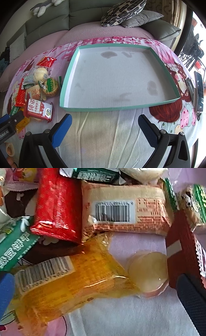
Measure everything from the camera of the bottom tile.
How far off is the glossy red foil bar at (56, 196) from whoever took this picture? Roughly is fine. Reply in plain English.

The distance from the camera to the glossy red foil bar at (56, 196) is 173mm.

Range to pixel (103, 216)? Roughly is fine. Reply in plain English.

From the lens, pixel (103, 216) is about 173mm away.

Find the distance between the barcode label at (126, 206) and the camera. Roughly is fine. Reply in plain English.

Measured from the camera, the barcode label at (126, 206) is 172mm away.

What distance is there between the green mung-bean cake packet at (8, 247) and the barcode label at (126, 206)? Roughly is fine. Reply in plain English.

Measured in 3D, the distance from the green mung-bean cake packet at (8, 247) to the barcode label at (126, 206) is 112mm.

Find the depth of the green mung-bean cake packet at (8, 247). Roughly is fine. Reply in plain English.

The depth of the green mung-bean cake packet at (8, 247) is 149mm.

